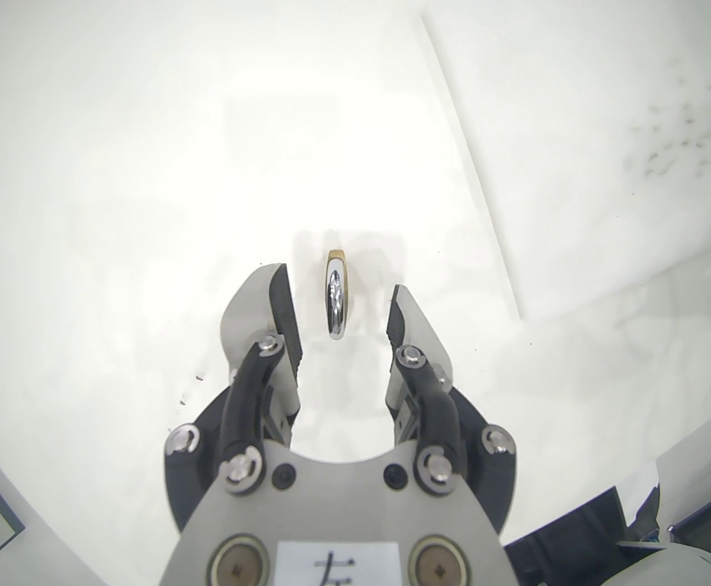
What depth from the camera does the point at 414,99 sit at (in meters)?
0.147

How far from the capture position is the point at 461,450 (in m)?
0.068

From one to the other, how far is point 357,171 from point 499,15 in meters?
0.122

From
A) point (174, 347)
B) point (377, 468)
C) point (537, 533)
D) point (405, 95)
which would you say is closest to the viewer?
point (377, 468)

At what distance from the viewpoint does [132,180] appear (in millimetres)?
155

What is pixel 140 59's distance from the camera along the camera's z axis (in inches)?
5.61

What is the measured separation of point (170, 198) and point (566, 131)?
0.794 feet

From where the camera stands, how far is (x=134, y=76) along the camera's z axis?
14.4 cm

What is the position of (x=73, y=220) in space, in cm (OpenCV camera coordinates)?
(-17.5, -4.7, 15.9)

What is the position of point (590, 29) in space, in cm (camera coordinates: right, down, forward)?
(14.9, -16.1, 13.7)

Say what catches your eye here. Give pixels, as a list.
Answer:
- brass lock (336, 294)

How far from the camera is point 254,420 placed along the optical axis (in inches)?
2.66

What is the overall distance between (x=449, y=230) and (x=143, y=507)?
1.039ft

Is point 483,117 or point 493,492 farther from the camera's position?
point 483,117

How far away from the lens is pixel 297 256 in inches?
6.47

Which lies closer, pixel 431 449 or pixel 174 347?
pixel 431 449

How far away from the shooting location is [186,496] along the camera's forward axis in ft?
0.193

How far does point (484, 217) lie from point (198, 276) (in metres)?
0.181
